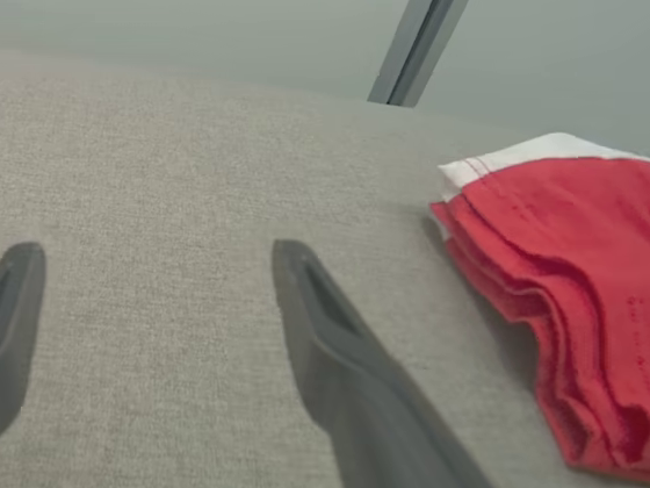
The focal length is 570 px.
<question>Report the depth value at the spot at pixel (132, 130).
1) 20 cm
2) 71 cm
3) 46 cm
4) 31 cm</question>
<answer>4) 31 cm</answer>
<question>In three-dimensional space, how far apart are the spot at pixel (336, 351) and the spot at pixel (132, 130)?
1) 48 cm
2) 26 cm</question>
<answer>2) 26 cm</answer>
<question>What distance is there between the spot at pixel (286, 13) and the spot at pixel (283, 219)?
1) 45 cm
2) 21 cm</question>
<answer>1) 45 cm</answer>
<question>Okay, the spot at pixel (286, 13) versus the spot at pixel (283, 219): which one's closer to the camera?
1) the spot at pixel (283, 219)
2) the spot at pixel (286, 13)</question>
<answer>1) the spot at pixel (283, 219)</answer>
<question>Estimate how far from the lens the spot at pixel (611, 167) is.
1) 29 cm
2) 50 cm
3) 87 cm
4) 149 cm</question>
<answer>1) 29 cm</answer>
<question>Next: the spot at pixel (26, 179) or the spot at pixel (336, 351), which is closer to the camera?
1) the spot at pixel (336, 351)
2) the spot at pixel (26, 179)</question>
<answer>1) the spot at pixel (336, 351)</answer>
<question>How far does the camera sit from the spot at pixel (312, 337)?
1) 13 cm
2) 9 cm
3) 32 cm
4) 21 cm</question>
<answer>2) 9 cm</answer>
